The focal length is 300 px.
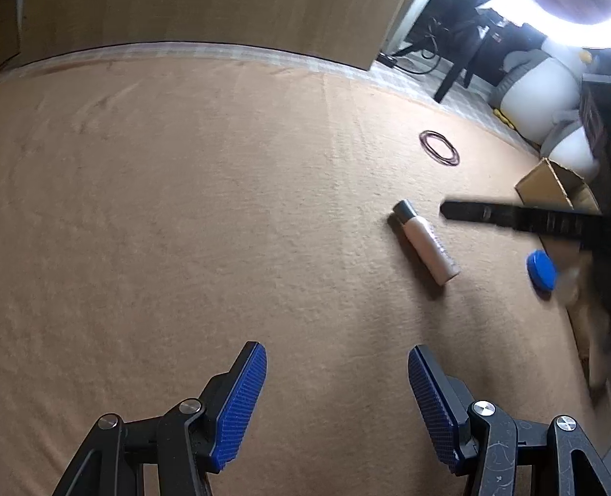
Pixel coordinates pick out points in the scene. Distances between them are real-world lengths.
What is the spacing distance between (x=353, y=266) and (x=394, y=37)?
17.11 inches

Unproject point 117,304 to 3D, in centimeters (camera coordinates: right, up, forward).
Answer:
(-11.1, -3.0, 14.8)

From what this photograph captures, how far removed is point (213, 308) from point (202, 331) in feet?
0.050

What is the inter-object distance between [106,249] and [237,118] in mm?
155

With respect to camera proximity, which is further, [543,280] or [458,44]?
[458,44]

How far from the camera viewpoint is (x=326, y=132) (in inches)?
10.41

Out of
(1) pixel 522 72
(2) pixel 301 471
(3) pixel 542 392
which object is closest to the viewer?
(2) pixel 301 471

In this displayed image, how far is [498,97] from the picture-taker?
17.85 inches

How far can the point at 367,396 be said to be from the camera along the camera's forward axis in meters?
0.160

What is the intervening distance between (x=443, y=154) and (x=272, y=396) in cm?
30.3

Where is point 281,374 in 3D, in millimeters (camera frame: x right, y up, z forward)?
(-15, -69, 156)

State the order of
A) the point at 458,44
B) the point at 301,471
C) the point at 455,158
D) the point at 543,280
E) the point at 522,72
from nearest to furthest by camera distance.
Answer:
the point at 301,471 → the point at 543,280 → the point at 455,158 → the point at 458,44 → the point at 522,72

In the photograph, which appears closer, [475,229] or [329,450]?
[329,450]

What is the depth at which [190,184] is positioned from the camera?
0.654 feet

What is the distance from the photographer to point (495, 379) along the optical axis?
0.185m

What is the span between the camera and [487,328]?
0.681ft

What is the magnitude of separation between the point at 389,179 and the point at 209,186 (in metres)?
0.152

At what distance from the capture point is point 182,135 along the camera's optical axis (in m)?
0.220

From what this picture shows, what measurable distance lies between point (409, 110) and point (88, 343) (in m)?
0.395

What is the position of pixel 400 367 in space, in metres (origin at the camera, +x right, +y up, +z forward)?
(0.060, -0.076, 0.174)

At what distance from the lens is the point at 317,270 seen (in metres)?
0.193

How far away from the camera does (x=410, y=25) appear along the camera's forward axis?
373 millimetres

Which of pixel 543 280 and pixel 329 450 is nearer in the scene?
pixel 329 450
